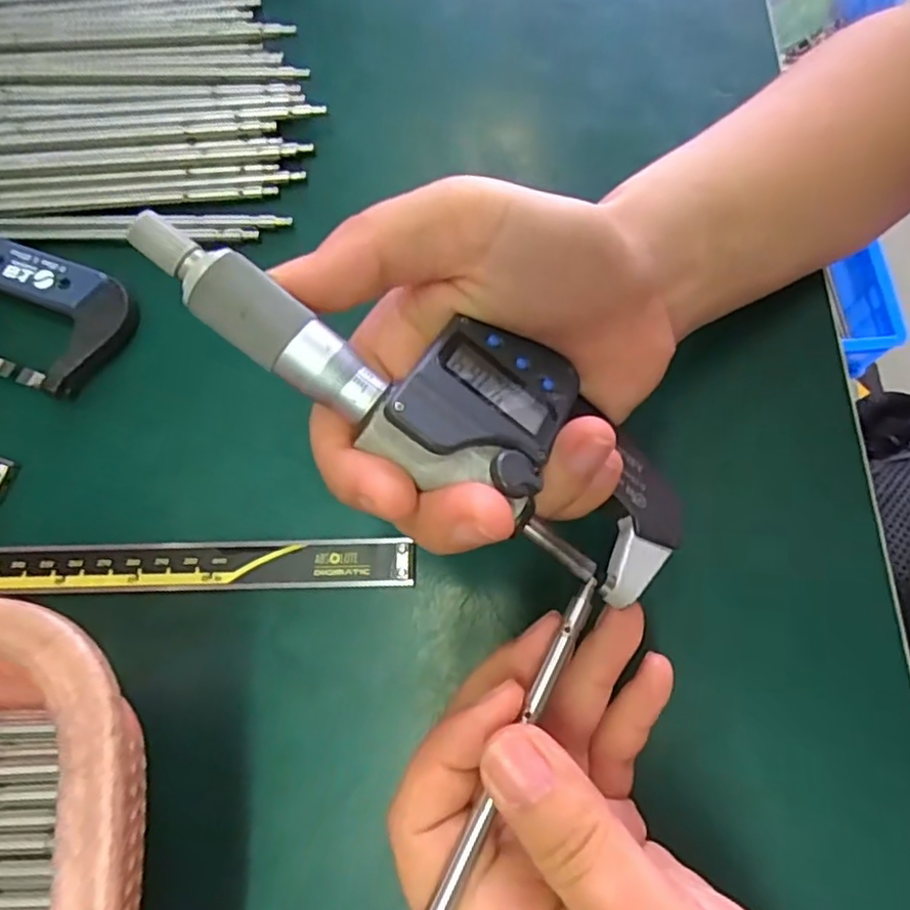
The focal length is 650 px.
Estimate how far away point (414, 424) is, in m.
0.15
